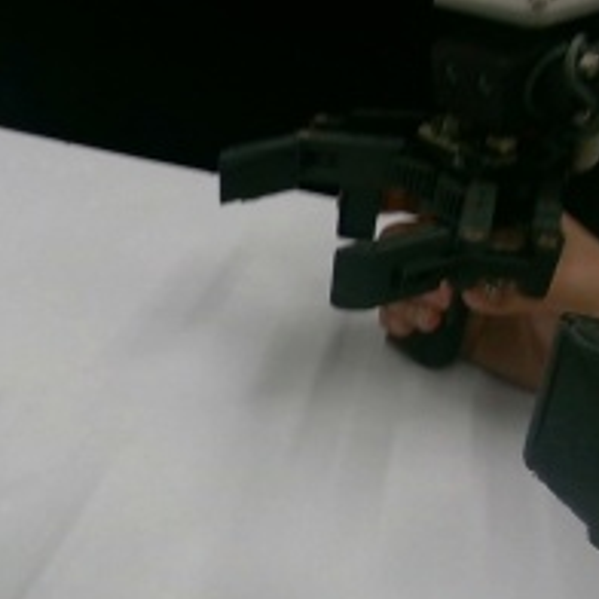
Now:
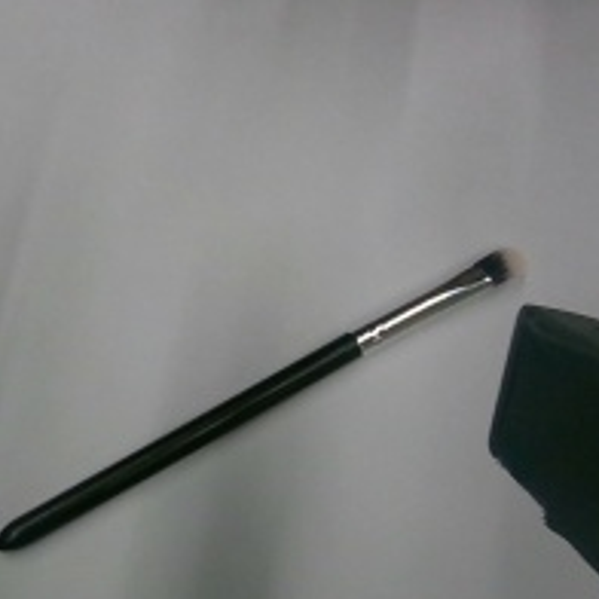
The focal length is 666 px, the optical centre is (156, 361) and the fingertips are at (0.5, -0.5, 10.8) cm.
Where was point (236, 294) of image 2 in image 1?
[233, 598]
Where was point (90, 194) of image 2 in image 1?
[132, 506]
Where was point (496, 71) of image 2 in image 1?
[449, 489]
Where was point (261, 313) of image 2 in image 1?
out of view
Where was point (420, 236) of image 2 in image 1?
[387, 586]
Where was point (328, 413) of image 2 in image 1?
out of view
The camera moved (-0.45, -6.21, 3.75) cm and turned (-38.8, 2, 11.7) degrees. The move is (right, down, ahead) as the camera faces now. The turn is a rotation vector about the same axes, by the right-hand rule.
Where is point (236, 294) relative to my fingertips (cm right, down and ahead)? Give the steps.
Same point in image 1: (233, 598)
Lens distortion: small
With the camera's turn undone = (233, 598) rotated by (38.8, -2, -11.7) degrees = (208, 113)
Parallax in y = 113 - 294 = -181 px
Pixels from centre = 113 - 361 = -248 px
Depth = (focal length * move down - pixels from centre * move ahead) / parallax = (666 * (-6.21) - (-248) * 3.75) / (-181) = (-4135.86 - (-930)) / (-181) = -3205.86 / (-181) = 17.7 cm
Right of the camera = (x - centre x) * depth / focal length = (236 - 156) * 17.7 / 666 = 2.1 cm
Down from the camera = (y - centre y) * depth / focal length = (294 - 361) * 17.7 / 666 = -1.8 cm
Offset = (right, down, depth) - fingertips = (2.1, -1.8, 17.7) - (0.5, -0.5, 10.8) = (1.6, -1.3, 6.9) cm
Between the fingers? no
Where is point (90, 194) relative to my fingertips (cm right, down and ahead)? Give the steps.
Same point in image 1: (132, 506)
Lens distortion: small
With the camera's turn undone = (132, 506) rotated by (38.8, -2, -11.7) degrees = (87, 37)
Parallax in y = 37 - 194 = -157 px
Pixels from centre = 37 - 361 = -324 px
Depth = (focal length * move down - pixels from centre * move ahead) / parallax = (666 * (-6.21) - (-324) * 3.75) / (-157) = (-4135.86 - (-1215)) / (-157) = -2920.86 / (-157) = 18.6 cm
Right of the camera = (x - centre x) * depth / focal length = (90 - 156) * 18.6 / 666 = -1.8 cm
Down from the camera = (y - centre y) * depth / focal length = (194 - 361) * 18.6 / 666 = -4.7 cm
Offset = (right, down, depth) - fingertips = (-1.8, -4.7, 18.6) - (0.5, -0.5, 10.8) = (-2.3, -4.2, 7.8) cm
Between the fingers? no
